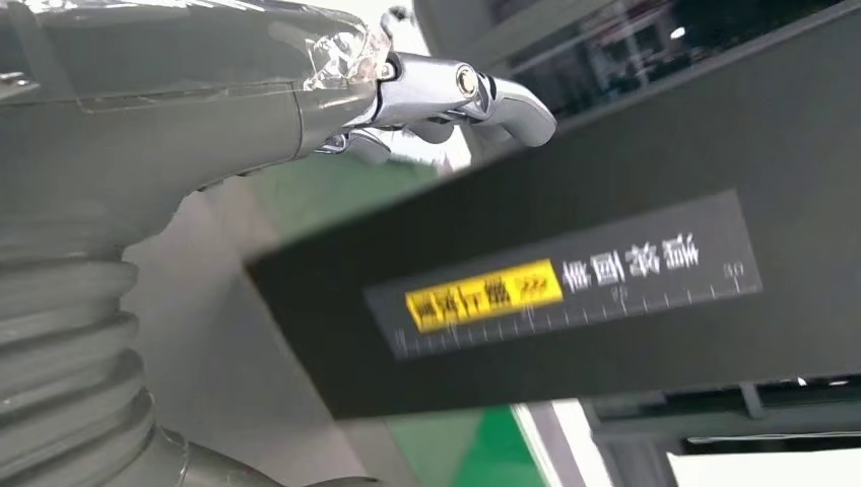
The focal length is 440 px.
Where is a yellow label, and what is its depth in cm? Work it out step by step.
Pixel: (518, 288)
Endpoints: (479, 276), (488, 317)
Size in the image = √((488 - 479)² + (317 - 276)²) = 42 px
Actual size ≈ 2.2 cm
Depth = focal length · actual size / size in the image = 440 · 2.2 / 42 = 23.0 cm
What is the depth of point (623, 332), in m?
0.20
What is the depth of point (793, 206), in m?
0.15
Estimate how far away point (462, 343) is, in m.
0.24
